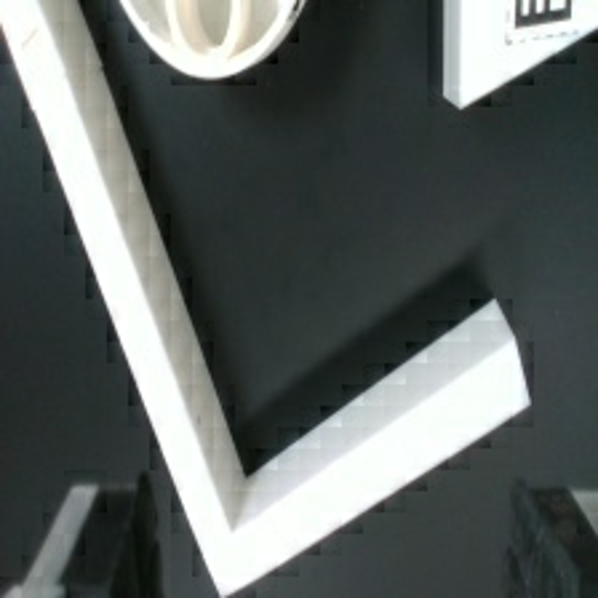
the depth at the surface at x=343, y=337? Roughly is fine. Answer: Maybe 23 centimetres.
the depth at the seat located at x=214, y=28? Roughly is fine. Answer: Maybe 21 centimetres.
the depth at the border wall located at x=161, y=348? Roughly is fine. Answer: Maybe 21 centimetres.
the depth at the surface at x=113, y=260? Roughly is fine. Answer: Maybe 21 centimetres.
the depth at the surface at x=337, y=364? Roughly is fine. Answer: Maybe 24 centimetres.
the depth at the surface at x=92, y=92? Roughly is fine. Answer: Maybe 21 centimetres.
